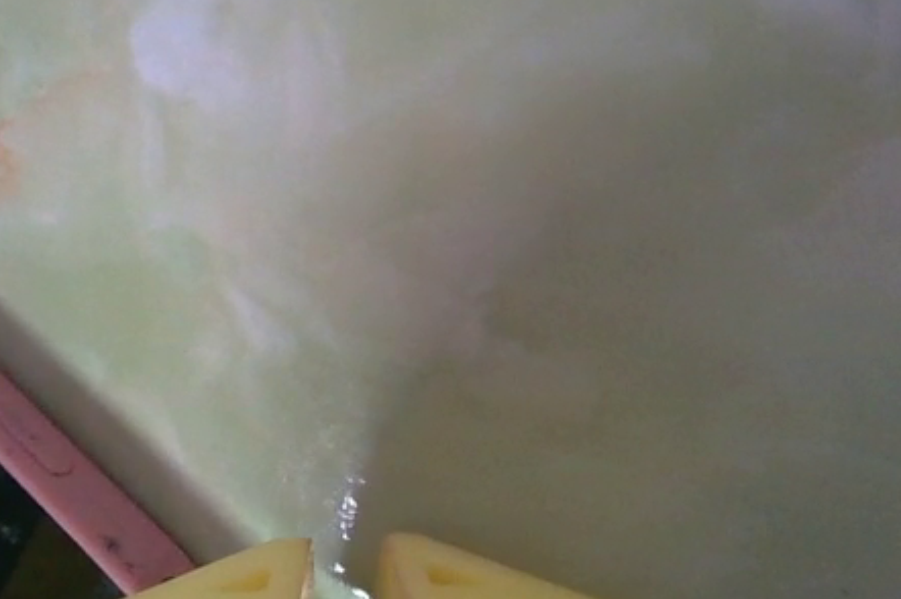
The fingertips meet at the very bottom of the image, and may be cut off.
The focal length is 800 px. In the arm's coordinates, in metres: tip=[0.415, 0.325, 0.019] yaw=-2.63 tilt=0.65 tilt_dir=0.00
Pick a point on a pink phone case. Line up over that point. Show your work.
Pink phone case: at (96, 514)
Going straight down, the gripper lands at: (365, 561)
Offset right in the picture ≈ -0.038 m
Offset up in the picture ≈ 0.000 m
Picture right, in the arm's axes = (cos(yaw), sin(yaw)) = (cos(-2.63), sin(-2.63)) = (-0.872, -0.490)
Picture up, in the arm's axes = (-sin(yaw), cos(yaw)) = (0.490, -0.872)
Move = offset right · picture right + offset up · picture up = -0.038 · (-0.872, -0.490) + 0.000 · (0.490, -0.872) = (0.033, 0.019) m
Goal = tip + move = (0.415, 0.325) + (0.033, 0.019) = (0.448, 0.344) m
Distance to move = √(0.033² + 0.019²) = 0.038 m
Lined up already (within 0.02 m)? 0.038 ≥ 0.02, so no
